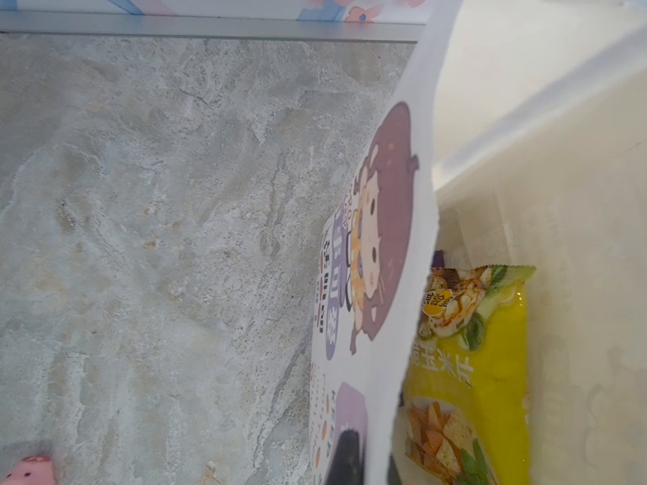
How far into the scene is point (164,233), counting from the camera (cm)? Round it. about 34 centimetres
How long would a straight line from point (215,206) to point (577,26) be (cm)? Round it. about 31 centimetres
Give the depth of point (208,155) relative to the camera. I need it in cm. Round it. about 36 centimetres
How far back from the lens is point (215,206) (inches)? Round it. about 14 inches
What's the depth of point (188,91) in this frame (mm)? about 374 millimetres
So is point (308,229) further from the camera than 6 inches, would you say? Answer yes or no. yes
